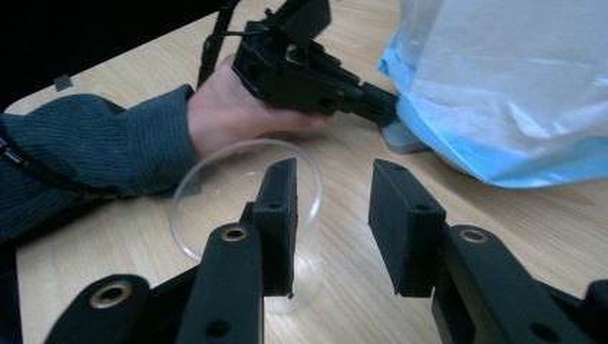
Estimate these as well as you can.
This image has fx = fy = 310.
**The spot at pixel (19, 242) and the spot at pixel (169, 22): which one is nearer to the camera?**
the spot at pixel (19, 242)

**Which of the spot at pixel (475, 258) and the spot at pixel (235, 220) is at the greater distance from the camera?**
the spot at pixel (235, 220)

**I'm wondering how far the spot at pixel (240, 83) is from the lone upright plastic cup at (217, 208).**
4.1 inches

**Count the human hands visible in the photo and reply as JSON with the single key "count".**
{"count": 1}

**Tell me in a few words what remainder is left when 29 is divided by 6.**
a remainder of 5

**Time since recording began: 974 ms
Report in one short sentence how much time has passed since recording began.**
974 ms have passed since recording began.

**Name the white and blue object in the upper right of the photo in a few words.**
a plastic bag

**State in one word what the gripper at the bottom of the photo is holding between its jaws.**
Nothing

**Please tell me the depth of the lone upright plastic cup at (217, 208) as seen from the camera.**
10.3 inches

